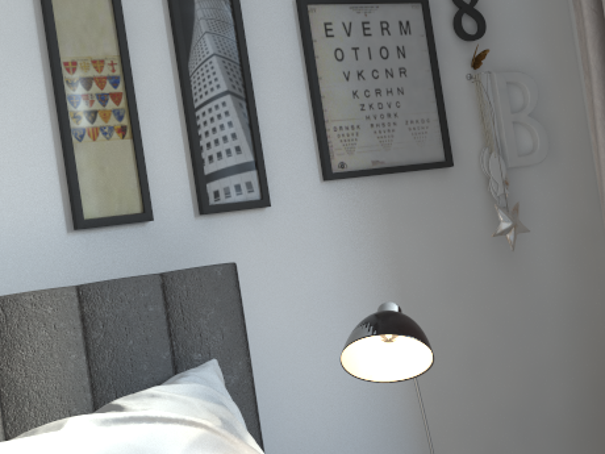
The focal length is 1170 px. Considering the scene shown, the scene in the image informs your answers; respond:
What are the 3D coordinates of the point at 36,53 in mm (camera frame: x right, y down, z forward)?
(-524, -342, 2299)

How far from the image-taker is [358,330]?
1.92m

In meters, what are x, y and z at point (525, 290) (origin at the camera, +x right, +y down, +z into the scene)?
(0.55, 0.16, 2.88)

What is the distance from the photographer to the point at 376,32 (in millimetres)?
2723

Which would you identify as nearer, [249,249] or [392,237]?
[249,249]

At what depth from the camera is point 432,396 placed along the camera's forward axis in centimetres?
270

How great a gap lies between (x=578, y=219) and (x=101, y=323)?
4.58 feet

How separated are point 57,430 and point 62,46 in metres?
0.79

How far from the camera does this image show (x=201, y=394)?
2.09 metres

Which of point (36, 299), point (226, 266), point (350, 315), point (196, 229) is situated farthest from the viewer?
point (350, 315)

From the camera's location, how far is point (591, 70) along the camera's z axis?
2.65 meters

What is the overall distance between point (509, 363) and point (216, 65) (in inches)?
40.4

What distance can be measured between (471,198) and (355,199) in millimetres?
337

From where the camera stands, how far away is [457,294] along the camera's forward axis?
2.77 m

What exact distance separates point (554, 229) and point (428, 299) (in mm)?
446

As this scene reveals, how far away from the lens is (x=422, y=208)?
9.02 ft

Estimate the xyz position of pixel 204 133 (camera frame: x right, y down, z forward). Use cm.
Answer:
(-21, -20, 246)

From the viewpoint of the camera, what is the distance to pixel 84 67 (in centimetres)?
234

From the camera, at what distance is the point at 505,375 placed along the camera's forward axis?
111 inches

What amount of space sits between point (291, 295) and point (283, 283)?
0.03 meters

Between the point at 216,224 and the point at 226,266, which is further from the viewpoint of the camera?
the point at 216,224

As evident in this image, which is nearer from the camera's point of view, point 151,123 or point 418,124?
point 151,123

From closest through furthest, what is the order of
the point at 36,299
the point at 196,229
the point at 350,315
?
the point at 36,299 → the point at 196,229 → the point at 350,315
